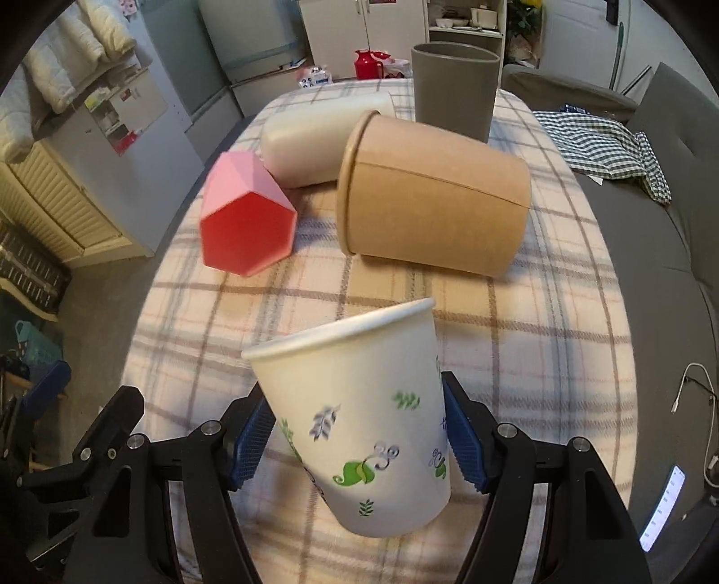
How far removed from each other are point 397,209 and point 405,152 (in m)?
0.027

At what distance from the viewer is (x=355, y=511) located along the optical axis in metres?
0.079

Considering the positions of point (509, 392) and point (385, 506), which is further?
point (509, 392)

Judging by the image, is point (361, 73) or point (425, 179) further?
point (361, 73)

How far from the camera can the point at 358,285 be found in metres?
0.174

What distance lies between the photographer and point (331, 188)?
0.721 feet

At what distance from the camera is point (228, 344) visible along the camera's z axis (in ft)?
0.550

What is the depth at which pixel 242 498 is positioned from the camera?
12.2 centimetres

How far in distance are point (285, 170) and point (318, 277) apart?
8.8cm

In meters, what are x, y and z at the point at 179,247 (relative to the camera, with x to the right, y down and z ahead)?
(-0.171, -0.051, 0.218)

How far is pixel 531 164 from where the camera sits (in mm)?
209

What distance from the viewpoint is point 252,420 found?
7.9cm

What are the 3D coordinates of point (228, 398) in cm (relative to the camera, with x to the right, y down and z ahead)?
(-8.2, 6.1, 15.1)

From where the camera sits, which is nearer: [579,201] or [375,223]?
[375,223]

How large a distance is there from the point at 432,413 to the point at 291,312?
0.377ft

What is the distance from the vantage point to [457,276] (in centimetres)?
16.7

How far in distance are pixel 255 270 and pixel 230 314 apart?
36mm
